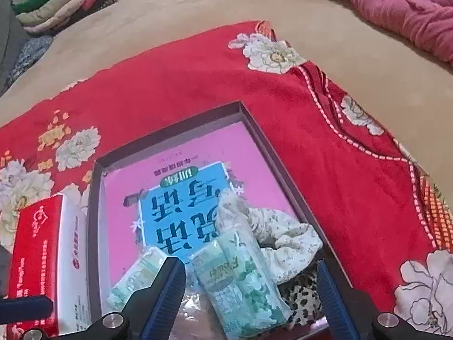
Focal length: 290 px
**Check which of the tissue pack near (238, 292) and the pink quilt near (448, 2) is farther from the camera.**
The pink quilt

**Does a 90 millimetres opening suffice to grasp the tissue pack near (238, 292) across its width?**
Yes

**What distance is the floral cloth near (283, 231) from the camera at, in mm?**
247 millimetres

**Next, the distance between the pink quilt near (448, 2) and the tissue pack near (238, 292). In mm, please.**
638 millimetres

